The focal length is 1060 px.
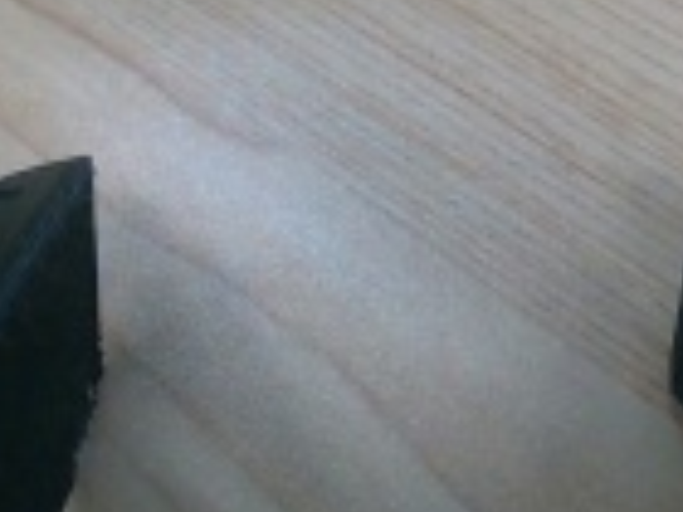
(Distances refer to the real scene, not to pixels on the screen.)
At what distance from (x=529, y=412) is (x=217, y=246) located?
36 mm

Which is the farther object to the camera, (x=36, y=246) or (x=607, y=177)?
(x=607, y=177)

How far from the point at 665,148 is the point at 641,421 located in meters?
0.033

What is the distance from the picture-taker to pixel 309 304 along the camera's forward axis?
0.111m

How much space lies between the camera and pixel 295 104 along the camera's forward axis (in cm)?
12.2

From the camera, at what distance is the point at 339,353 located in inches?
4.29

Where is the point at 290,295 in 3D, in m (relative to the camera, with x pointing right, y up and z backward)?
(-0.005, -0.004, -0.111)

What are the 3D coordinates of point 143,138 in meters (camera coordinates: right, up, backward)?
(-0.023, 0.013, -0.120)

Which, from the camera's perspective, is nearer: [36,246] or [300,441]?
[36,246]

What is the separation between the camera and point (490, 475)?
0.341 feet

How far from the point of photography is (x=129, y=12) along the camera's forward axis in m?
0.128

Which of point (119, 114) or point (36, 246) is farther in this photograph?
point (119, 114)

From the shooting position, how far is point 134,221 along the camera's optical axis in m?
0.115

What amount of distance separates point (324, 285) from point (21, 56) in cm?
4.7

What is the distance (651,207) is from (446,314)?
26 mm

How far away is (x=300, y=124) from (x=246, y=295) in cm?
2.2

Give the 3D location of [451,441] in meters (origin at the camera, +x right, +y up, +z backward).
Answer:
(0.011, -0.018, -0.105)

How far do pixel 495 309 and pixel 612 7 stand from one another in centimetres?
4.4

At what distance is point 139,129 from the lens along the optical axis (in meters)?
0.120

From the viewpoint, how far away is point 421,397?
10.7 centimetres

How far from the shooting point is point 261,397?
0.107m
